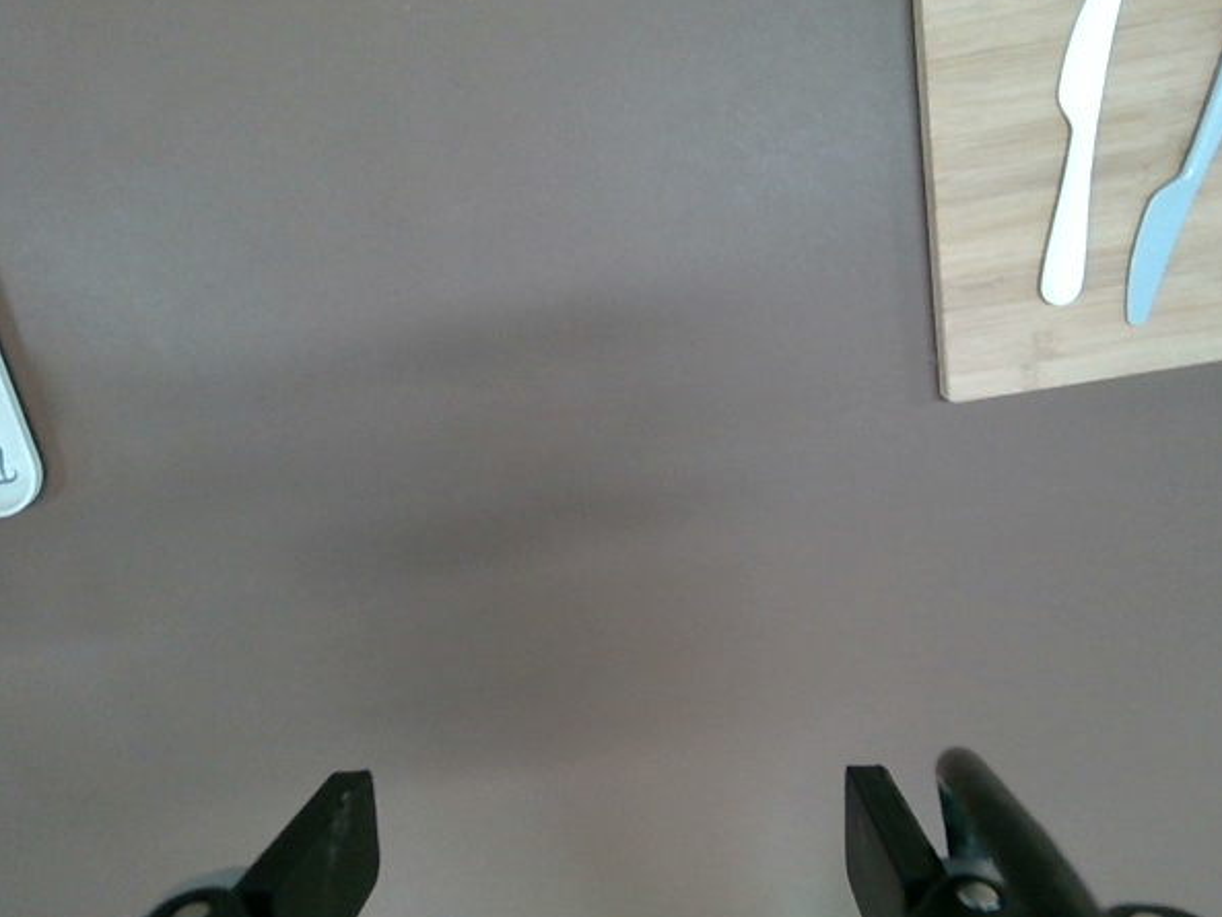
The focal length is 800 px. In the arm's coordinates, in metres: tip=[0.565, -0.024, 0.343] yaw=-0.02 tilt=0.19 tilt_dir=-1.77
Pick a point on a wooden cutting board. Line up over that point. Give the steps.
Wooden cutting board: pixel (1122, 198)
Spot straight below the gripper: (657, 418)
Gap right in the picture ≈ 0.259 m
Gap up in the picture ≈ 0.127 m
Picture right, in the arm's axes = (cos(yaw), sin(yaw)) = (cos(-0.02), sin(-0.02)) = (1.000, -0.020)
Picture up, in the arm's axes = (-sin(yaw), cos(yaw)) = (0.020, 1.000)
Move = gap right × picture right + gap up × picture up = 0.259 × (1.000, -0.020) + 0.127 × (0.020, 1.000) = (0.262, 0.122) m
Target = tip + move = (0.565, -0.024) + (0.262, 0.122) = (0.827, 0.098) m
Distance to move = √(0.262² + 0.122²) = 0.289 m
Lined up to begin with (within 0.02 m)? 0.289 ≥ 0.02, so no
